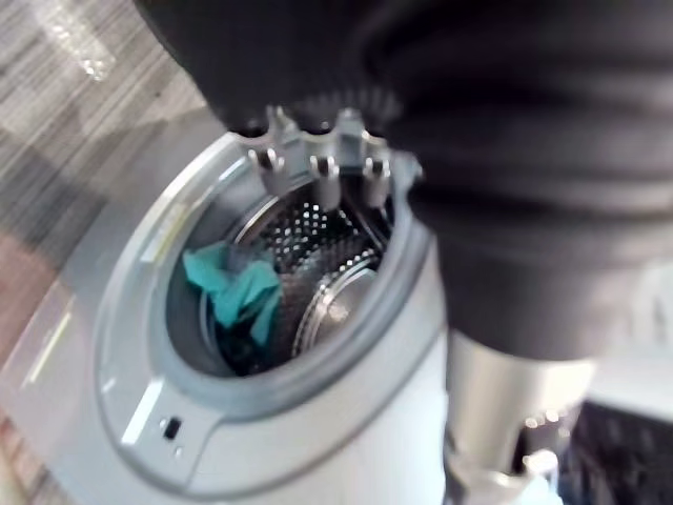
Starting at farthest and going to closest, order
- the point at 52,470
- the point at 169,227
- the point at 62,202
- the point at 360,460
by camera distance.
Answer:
the point at 62,202, the point at 169,227, the point at 52,470, the point at 360,460

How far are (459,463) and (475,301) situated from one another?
0.046 m

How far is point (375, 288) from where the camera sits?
0.255m

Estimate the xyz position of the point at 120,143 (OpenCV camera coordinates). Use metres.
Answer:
(-0.418, -0.215, 0.592)

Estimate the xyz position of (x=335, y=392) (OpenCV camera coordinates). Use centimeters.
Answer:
(-0.6, 9.5, 22.6)

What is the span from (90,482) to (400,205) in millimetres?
373

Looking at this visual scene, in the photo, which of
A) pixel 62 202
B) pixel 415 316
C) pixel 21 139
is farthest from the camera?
pixel 62 202

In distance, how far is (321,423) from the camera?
0.715 feet

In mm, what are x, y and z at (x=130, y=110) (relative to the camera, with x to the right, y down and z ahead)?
(-406, -281, 603)

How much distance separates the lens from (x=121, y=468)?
0.271 metres

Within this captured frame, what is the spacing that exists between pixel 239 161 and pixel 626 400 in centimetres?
46.9

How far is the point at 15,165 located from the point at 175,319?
39.0 cm

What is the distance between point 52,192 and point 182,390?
45.8 centimetres

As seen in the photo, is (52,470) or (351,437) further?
(52,470)

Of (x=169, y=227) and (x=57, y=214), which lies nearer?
(x=169, y=227)

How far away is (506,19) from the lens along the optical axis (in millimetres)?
41

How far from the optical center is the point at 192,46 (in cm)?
7.2

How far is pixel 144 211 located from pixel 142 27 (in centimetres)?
40.1

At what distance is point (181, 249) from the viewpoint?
1.328 ft

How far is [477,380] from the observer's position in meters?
0.066

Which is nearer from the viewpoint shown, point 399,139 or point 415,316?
point 399,139

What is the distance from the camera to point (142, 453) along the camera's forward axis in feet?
0.893

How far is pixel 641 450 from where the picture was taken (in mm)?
132
